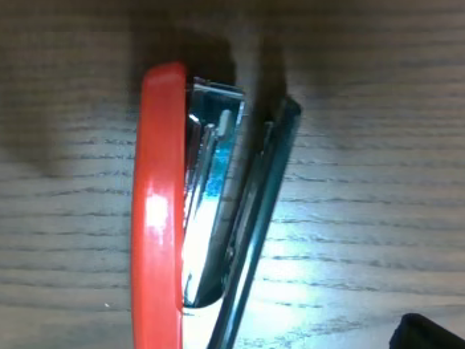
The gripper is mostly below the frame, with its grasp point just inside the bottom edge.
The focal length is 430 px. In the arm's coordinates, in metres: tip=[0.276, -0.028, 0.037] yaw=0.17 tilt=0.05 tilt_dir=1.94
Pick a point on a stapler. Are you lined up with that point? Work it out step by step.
Stapler: at (198, 243)
Spot straight below the gripper: (180, 266)
Error right in the picture ~ 0.005 m
Error up in the picture ~ 0.006 m
Picture right, in the arm's axes = (cos(yaw), sin(yaw)) = (cos(0.17), sin(0.17)) = (0.986, 0.169)
Picture up, in the arm's axes = (-sin(yaw), cos(yaw)) = (-0.169, 0.986)
Move = error right * picture right + error up * picture up = 0.005 * (0.986, 0.169) + 0.006 * (-0.169, 0.986) = (0.004, 0.007) m
Goal = tip + move = (0.276, -0.028) + (0.004, 0.007) = (0.280, -0.021) m
Length of the move = sqrt(0.004**2 + 0.007**2) = 0.008 m
Lined up (within 0.02 m)? 0.008 < 0.02, so yes
